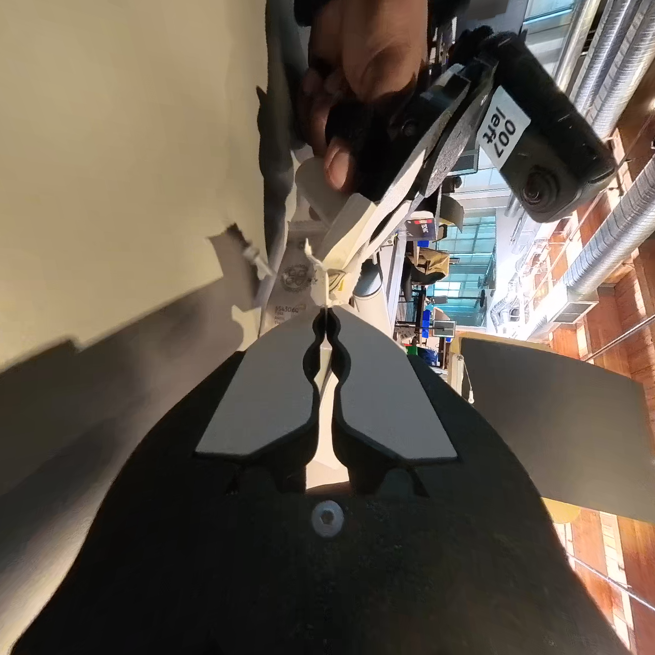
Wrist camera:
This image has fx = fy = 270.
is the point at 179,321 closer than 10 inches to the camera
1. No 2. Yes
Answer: 2.
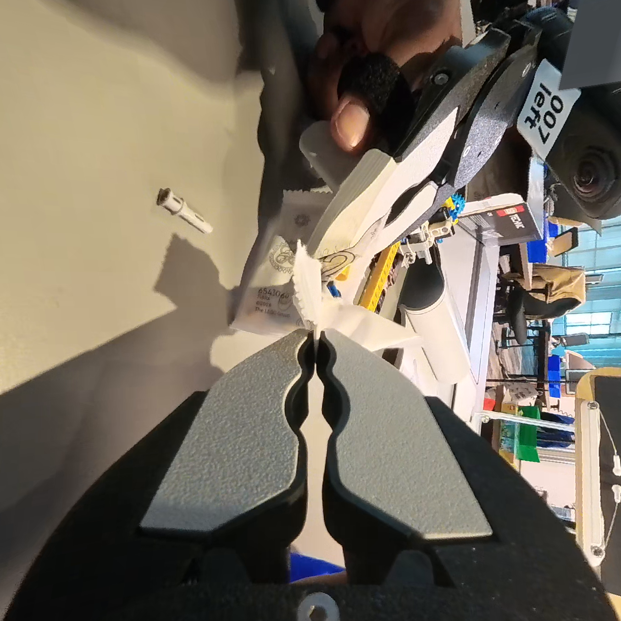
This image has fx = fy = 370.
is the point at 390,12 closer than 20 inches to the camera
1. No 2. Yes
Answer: 2.
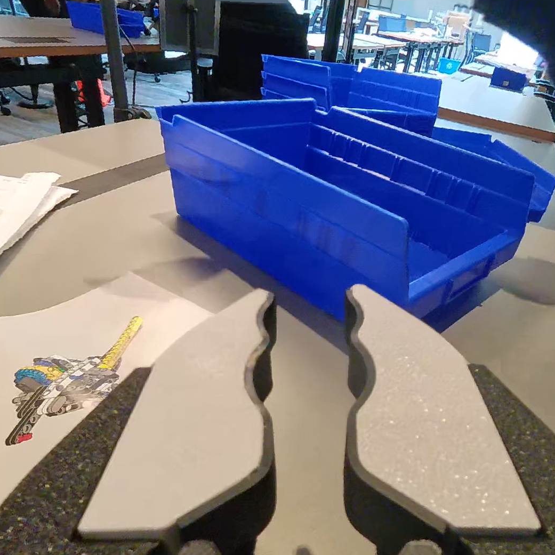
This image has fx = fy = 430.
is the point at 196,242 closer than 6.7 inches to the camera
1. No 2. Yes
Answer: 1.
